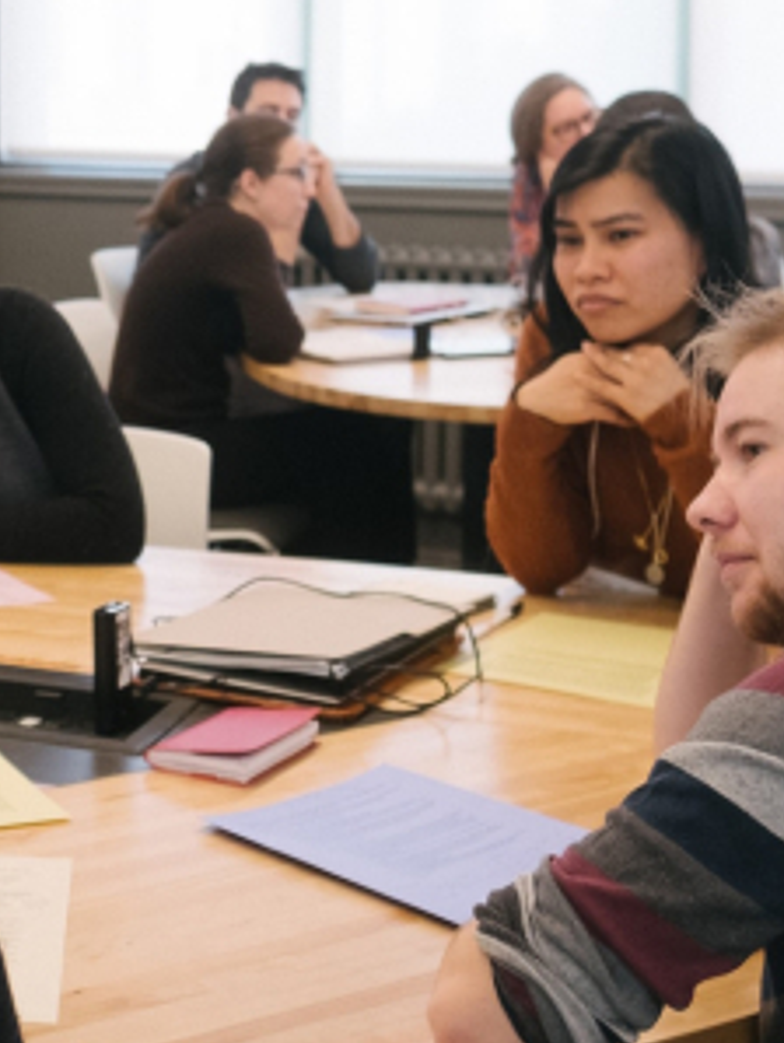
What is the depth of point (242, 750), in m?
1.678
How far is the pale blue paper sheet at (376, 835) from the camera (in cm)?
149.0
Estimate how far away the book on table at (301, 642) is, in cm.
188.8
